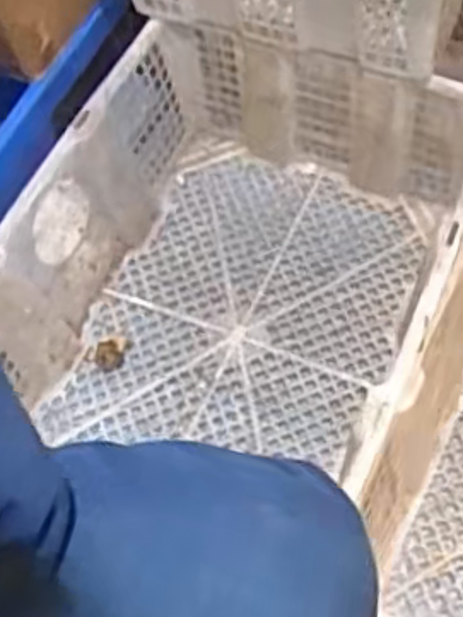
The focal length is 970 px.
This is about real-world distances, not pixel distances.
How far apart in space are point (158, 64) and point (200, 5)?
0.079m

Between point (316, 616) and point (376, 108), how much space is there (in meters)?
0.603

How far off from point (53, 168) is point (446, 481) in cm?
42.8

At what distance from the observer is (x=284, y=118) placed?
0.933m

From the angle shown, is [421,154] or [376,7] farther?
[421,154]

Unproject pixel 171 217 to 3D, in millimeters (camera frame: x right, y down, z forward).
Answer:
(-60, -92, 976)

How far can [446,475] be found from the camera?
0.843 metres

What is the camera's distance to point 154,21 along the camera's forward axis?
0.885 metres

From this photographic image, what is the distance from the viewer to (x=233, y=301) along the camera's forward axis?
927 millimetres

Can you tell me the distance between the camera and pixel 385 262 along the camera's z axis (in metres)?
0.926

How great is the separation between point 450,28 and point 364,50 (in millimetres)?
79

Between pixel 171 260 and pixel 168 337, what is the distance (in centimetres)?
8.2

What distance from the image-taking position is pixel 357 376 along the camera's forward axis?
880 mm

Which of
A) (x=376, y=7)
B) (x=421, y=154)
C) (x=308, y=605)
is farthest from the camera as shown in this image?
(x=421, y=154)

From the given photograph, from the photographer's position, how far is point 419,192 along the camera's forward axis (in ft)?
3.116

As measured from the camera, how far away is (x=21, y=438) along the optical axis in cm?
35.9

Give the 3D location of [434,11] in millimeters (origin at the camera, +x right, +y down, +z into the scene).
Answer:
(166, -242, 757)

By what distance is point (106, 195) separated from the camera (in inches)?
35.92

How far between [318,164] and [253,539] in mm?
657

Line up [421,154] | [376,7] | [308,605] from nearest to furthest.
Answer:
[308,605] < [376,7] < [421,154]

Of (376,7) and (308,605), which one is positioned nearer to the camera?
(308,605)

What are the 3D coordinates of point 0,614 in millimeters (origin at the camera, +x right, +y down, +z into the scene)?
(-70, 93, 323)
